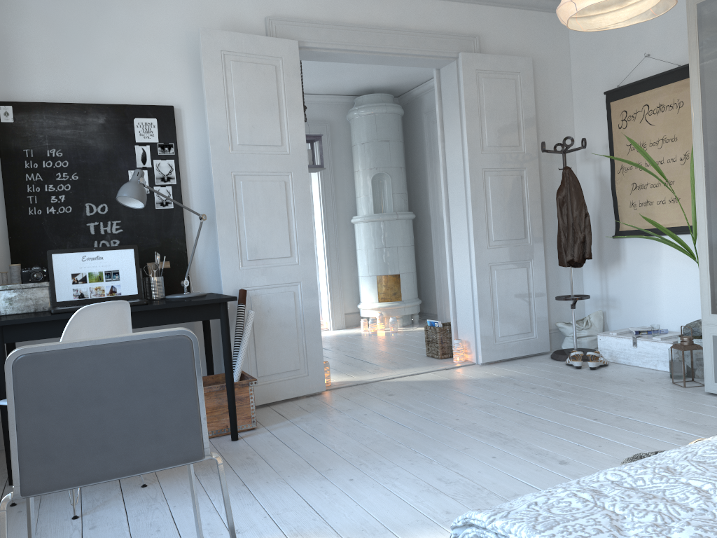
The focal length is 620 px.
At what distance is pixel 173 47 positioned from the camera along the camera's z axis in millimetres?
3819

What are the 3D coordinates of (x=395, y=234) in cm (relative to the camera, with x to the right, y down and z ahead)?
(43, -53, 719)

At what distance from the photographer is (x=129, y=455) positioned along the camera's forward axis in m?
1.54

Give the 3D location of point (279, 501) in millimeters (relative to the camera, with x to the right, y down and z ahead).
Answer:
(-306, 861, 2413)

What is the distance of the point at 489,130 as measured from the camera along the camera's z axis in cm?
470

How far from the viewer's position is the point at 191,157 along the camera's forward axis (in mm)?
3872

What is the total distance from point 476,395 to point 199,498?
1915 millimetres

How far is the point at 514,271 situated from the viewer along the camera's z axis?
190 inches

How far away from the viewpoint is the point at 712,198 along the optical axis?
5637 millimetres

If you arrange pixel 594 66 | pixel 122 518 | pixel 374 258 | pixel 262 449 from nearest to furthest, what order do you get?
pixel 122 518 → pixel 262 449 → pixel 594 66 → pixel 374 258

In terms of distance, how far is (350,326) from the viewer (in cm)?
764

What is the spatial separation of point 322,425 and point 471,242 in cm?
197

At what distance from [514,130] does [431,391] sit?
2.16 meters

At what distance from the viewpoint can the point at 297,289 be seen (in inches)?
161

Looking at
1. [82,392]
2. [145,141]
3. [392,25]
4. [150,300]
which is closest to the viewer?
[82,392]

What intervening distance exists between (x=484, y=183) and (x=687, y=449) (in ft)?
12.6

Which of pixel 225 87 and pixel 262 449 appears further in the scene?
pixel 225 87

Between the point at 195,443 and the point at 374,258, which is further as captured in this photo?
the point at 374,258

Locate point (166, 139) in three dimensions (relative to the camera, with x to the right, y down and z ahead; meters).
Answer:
(-1.16, -0.85, 3.75)

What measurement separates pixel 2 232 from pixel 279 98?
1.81 meters

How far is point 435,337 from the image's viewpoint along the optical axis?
5162mm

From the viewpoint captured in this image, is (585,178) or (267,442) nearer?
(267,442)

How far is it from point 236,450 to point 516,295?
263 centimetres
